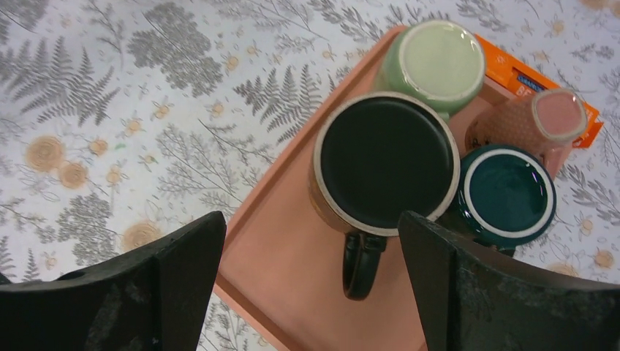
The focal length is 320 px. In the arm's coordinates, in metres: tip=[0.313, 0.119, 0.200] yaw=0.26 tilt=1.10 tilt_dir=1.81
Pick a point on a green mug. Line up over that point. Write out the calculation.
Green mug: at (433, 66)
Where the gripper would land: (307, 235)
Gap right in the picture: about 0.102 m
Gap up in the picture: about 0.129 m
Picture right, in the arm's axes = (cos(yaw), sin(yaw)) = (cos(0.26), sin(0.26)) = (0.966, 0.257)
Picture up, in the arm's axes = (-sin(yaw), cos(yaw)) = (-0.257, 0.966)
Move = gap right * picture right + gap up * picture up = 0.102 * (0.966, 0.257) + 0.129 * (-0.257, 0.966) = (0.065, 0.151) m
New position = tip + move = (0.313, 0.119) + (0.065, 0.151) = (0.378, 0.270) m
Distance to move = sqrt(0.065^2 + 0.151^2) = 0.164 m
Lined up to begin with (within 0.02 m)? 0.164 >= 0.02, so no
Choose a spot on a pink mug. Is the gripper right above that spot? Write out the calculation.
Pink mug: at (539, 121)
Where the gripper would land: (307, 235)
Gap right in the picture: about 0.185 m
Gap up in the picture: about 0.085 m
Picture right, in the arm's axes = (cos(yaw), sin(yaw)) = (cos(0.26), sin(0.26)) = (0.966, 0.257)
Picture up, in the arm's axes = (-sin(yaw), cos(yaw)) = (-0.257, 0.966)
Move = gap right * picture right + gap up * picture up = 0.185 * (0.966, 0.257) + 0.085 * (-0.257, 0.966) = (0.157, 0.130) m
New position = tip + move = (0.313, 0.119) + (0.157, 0.130) = (0.470, 0.249) m
Distance to move = sqrt(0.157^2 + 0.130^2) = 0.204 m
Lined up (within 0.02 m)? 0.204 >= 0.02, so no
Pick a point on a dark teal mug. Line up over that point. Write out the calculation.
Dark teal mug: at (500, 212)
Where the gripper would land: (307, 235)
Gap right in the picture: about 0.146 m
Gap up in the picture: about 0.013 m
Picture right, in the arm's axes = (cos(yaw), sin(yaw)) = (cos(0.26), sin(0.26)) = (0.966, 0.257)
Picture up, in the arm's axes = (-sin(yaw), cos(yaw)) = (-0.257, 0.966)
Move = gap right * picture right + gap up * picture up = 0.146 * (0.966, 0.257) + 0.013 * (-0.257, 0.966) = (0.138, 0.050) m
New position = tip + move = (0.313, 0.119) + (0.138, 0.050) = (0.451, 0.169) m
Distance to move = sqrt(0.138^2 + 0.050^2) = 0.147 m
Lined up to begin with (within 0.02 m)? 0.147 >= 0.02, so no
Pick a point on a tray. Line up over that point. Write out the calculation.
Tray: at (278, 281)
Where the gripper would land: (307, 235)
Gap right in the picture: about -0.028 m
Gap up in the picture: about -0.044 m
Picture right, in the arm's axes = (cos(yaw), sin(yaw)) = (cos(0.26), sin(0.26)) = (0.966, 0.257)
Picture up, in the arm's axes = (-sin(yaw), cos(yaw)) = (-0.257, 0.966)
Move = gap right * picture right + gap up * picture up = -0.028 * (0.966, 0.257) + (-0.044) * (-0.257, 0.966) = (-0.016, -0.050) m
New position = tip + move = (0.313, 0.119) + (-0.016, -0.050) = (0.297, 0.069) m
Distance to move = sqrt((-0.016)^2 + (-0.050)^2) = 0.052 m
Lined up to begin with (within 0.02 m)? 0.052 >= 0.02, so no
